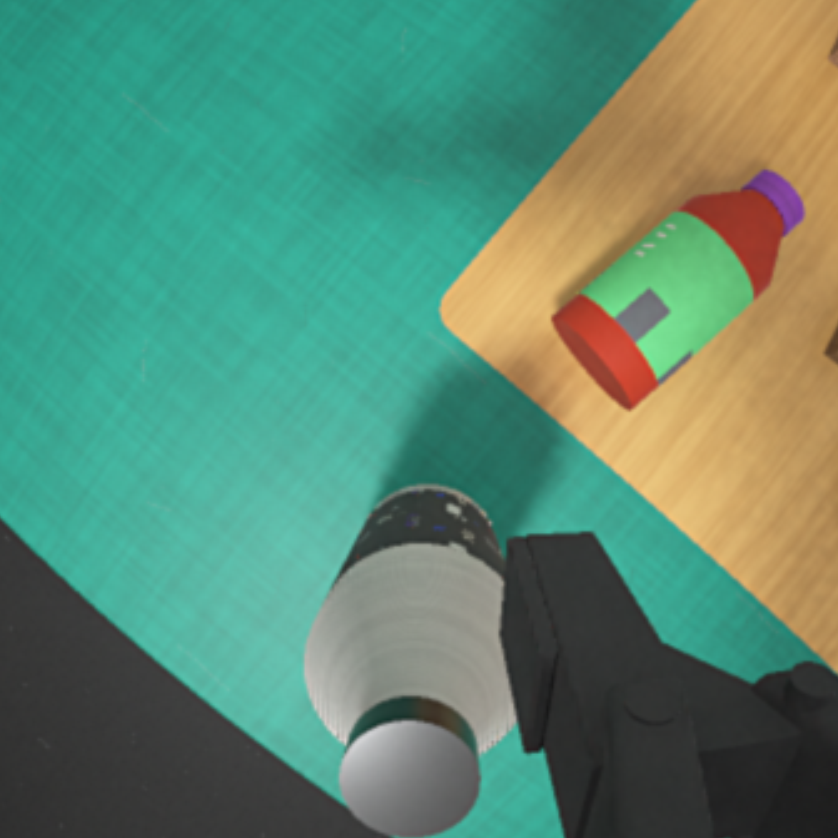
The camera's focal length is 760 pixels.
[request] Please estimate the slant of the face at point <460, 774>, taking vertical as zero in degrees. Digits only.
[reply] 90
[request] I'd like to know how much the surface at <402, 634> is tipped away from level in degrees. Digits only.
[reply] 64
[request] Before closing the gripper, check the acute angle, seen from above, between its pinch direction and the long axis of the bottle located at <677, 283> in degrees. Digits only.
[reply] 39
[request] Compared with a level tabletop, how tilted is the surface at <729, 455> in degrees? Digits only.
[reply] 0
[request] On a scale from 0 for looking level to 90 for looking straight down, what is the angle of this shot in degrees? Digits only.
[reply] 86
